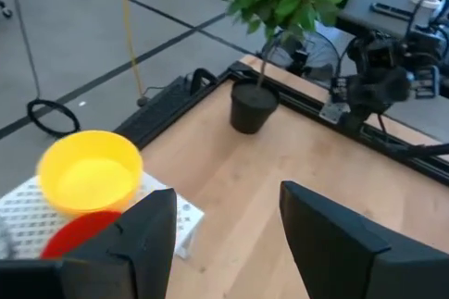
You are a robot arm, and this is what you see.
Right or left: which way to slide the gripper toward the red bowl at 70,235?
Should be left.
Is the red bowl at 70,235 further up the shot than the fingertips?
No.
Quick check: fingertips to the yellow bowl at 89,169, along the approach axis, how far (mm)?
Looks like 265 mm.
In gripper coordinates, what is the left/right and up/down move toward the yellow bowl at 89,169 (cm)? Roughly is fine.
Move the gripper 16 cm to the left and 12 cm down.
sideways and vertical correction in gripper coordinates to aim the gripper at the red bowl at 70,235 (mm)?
The sideways and vertical offset from the gripper's axis to the red bowl at 70,235 is 143 mm to the left and 145 mm down.
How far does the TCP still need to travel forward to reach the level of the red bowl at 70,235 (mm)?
162 mm forward.
